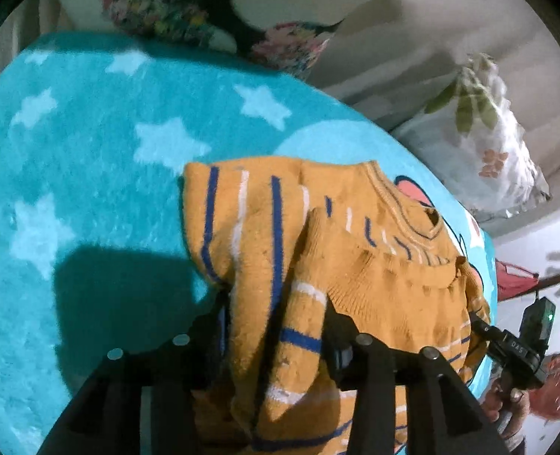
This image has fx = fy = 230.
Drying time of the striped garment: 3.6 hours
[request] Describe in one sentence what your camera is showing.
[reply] Black gripper fingers are at a mustard-orange garment with blue and white stripes, which lies on a turquoise star-print cloth, while another gripper and part of a hand are visible at the right.
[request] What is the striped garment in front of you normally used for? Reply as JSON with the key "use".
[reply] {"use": "wearing as clothing"}
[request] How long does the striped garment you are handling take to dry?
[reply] 3.6 hours
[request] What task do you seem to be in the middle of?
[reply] Folding a garment
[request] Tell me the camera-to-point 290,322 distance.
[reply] 3.5 inches
